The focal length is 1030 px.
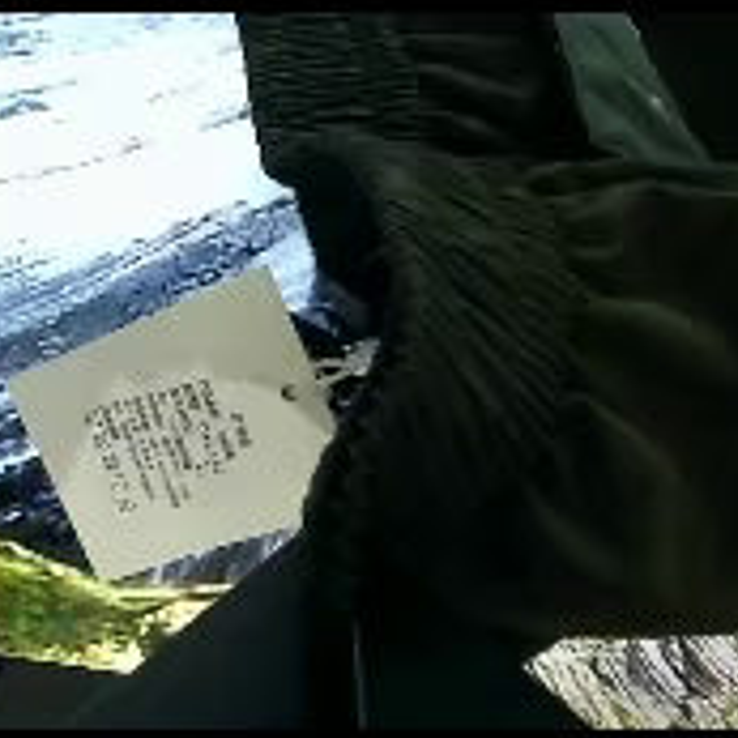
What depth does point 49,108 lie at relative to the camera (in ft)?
1.114

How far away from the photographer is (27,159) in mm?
336

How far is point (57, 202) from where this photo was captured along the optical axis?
1.109 feet

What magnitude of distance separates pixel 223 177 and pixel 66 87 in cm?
6.1

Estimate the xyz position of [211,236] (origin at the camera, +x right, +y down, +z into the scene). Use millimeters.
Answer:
(-55, -46, 356)

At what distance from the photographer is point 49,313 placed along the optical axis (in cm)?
33.2

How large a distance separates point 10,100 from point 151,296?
0.259ft

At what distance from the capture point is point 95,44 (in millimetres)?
347

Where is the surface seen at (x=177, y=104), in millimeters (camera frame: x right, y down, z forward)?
(-67, -93, 357)

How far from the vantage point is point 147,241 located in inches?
13.69

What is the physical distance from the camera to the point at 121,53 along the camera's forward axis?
351mm

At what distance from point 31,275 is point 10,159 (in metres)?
0.039

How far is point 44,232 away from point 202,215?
0.054 meters

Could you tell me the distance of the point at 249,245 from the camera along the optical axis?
361 millimetres

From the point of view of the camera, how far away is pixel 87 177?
1.125ft

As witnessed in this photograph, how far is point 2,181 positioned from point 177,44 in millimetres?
79

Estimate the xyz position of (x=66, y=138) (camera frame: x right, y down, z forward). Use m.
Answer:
(-0.102, -0.077, 0.341)
